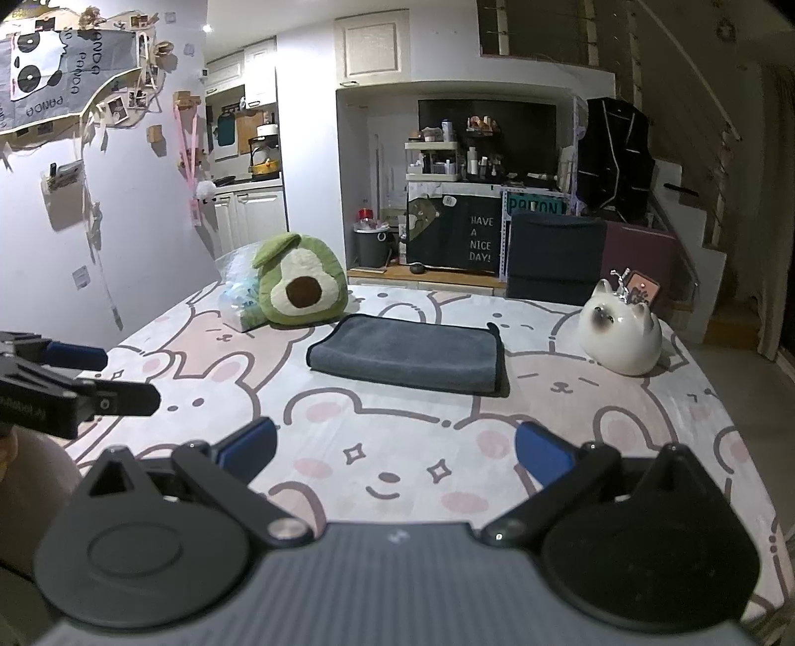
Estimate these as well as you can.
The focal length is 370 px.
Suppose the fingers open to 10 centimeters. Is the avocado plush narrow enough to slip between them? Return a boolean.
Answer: false
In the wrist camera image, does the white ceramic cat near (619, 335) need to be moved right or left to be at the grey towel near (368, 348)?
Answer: left
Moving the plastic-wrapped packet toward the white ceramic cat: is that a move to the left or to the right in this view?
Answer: right
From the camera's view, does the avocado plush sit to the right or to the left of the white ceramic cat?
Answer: left
